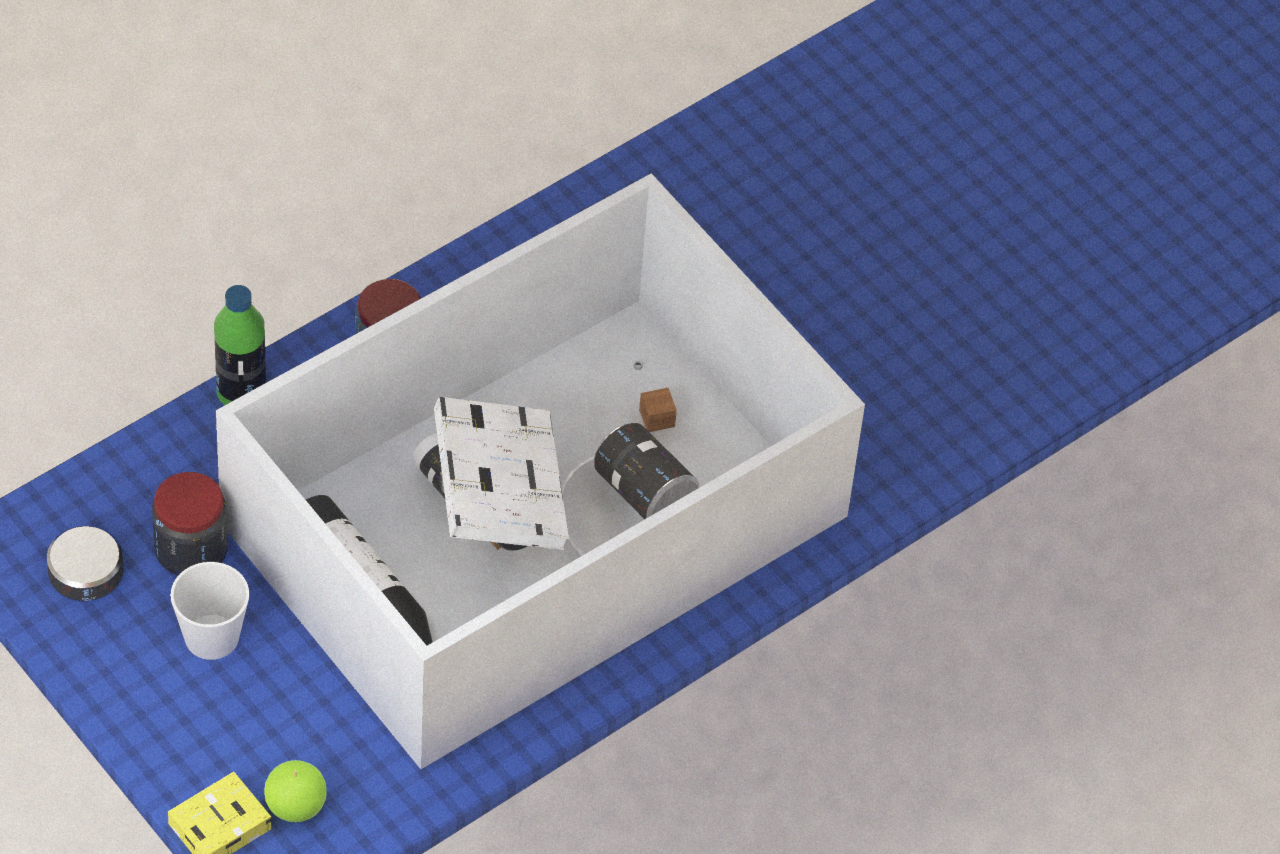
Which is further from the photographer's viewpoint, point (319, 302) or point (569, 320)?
point (319, 302)

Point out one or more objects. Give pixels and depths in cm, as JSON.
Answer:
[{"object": "cup", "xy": [210, 608], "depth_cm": 508.0}, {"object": "book", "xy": [500, 473], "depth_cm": 499.8}]

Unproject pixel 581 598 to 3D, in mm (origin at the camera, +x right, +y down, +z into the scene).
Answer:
(-64, 188, 4939)

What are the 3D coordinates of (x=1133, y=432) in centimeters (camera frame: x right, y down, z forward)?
(66.3, 0.7, 606.9)

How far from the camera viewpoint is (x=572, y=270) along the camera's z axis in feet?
17.17

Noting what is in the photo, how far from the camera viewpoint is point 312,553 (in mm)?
4946

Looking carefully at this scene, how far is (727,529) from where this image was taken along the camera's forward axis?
504.5 centimetres

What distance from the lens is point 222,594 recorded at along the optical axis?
5061 millimetres

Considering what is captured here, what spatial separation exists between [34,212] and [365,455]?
113.8cm

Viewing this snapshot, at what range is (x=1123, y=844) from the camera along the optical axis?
18.668ft

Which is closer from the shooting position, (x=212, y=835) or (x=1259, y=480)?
(x=212, y=835)

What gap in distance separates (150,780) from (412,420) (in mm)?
559

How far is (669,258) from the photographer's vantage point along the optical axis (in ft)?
17.24

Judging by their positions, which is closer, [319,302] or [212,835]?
[212,835]

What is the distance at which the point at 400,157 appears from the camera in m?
6.28

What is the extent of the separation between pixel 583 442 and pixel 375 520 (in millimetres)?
266

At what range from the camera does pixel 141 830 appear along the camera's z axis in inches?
221.56

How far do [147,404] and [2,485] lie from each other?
0.23 m
